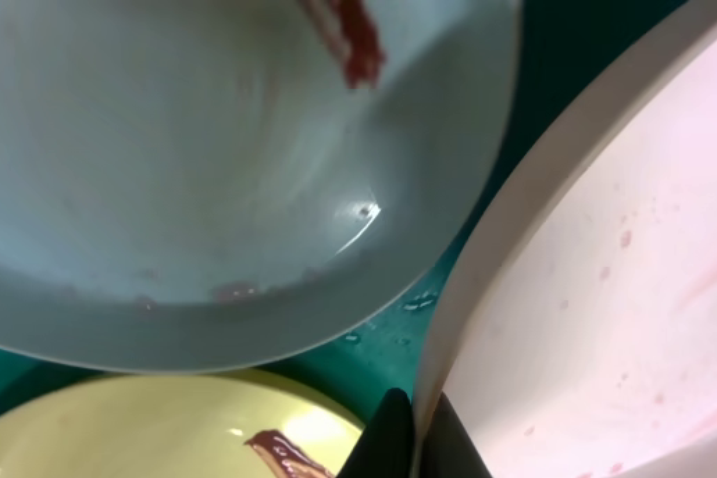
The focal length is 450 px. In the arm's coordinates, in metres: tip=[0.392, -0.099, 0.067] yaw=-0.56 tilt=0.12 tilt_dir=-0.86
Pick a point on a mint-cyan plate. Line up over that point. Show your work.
Mint-cyan plate: at (177, 153)
Going straight down, the gripper lands at: (392, 274)
Gap right in the picture ~ -0.062 m
Gap up in the picture ~ 0.037 m
Picture right, in the arm's axes = (cos(yaw), sin(yaw)) = (cos(-0.56), sin(-0.56)) = (0.847, -0.531)
Picture up, in the arm's axes = (-sin(yaw), cos(yaw)) = (0.531, 0.847)
Move = gap right * picture right + gap up * picture up = -0.062 * (0.847, -0.531) + 0.037 * (0.531, 0.847) = (-0.033, 0.064) m
Goal = tip + move = (0.392, -0.099) + (-0.033, 0.064) = (0.359, -0.035) m
Distance to move = sqrt((-0.033)**2 + 0.064**2) = 0.072 m
Lined up before the move (within 0.02 m)? 0.072 >= 0.02, so no
